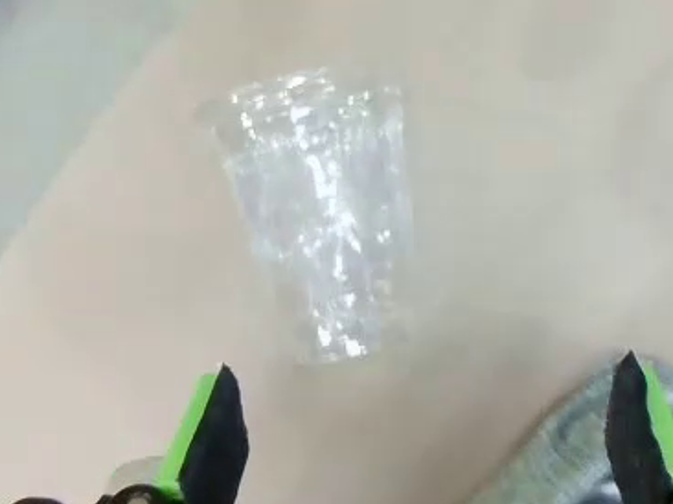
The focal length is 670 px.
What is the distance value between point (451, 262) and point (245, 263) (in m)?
0.10

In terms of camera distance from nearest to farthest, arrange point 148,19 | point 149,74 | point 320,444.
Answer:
1. point 320,444
2. point 149,74
3. point 148,19

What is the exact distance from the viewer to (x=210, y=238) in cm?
32.9

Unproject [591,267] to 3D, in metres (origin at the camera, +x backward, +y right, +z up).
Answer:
(-0.285, 0.114, -0.008)

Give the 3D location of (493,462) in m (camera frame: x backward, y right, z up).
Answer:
(-0.293, 0.071, -0.098)

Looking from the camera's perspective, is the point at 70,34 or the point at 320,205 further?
the point at 70,34

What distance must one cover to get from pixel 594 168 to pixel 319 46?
14.6 cm

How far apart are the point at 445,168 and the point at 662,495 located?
222 millimetres

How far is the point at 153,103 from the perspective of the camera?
34.1 cm

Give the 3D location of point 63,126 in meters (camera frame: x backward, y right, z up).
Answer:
(-1.409, -0.623, 0.276)

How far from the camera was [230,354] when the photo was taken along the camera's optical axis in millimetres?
324

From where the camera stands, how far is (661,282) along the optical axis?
0.910 ft

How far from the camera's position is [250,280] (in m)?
0.32

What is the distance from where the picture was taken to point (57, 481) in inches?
13.71

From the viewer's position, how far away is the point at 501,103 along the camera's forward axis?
29.8 centimetres

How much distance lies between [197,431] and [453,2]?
0.26m

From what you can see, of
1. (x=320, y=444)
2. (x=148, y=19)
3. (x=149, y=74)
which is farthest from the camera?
(x=148, y=19)

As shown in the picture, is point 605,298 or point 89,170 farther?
point 89,170

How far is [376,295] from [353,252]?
22mm

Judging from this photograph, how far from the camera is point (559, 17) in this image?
0.29 meters

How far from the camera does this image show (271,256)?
12.42 inches

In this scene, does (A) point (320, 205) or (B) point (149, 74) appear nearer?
(A) point (320, 205)

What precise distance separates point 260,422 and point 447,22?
0.705 ft
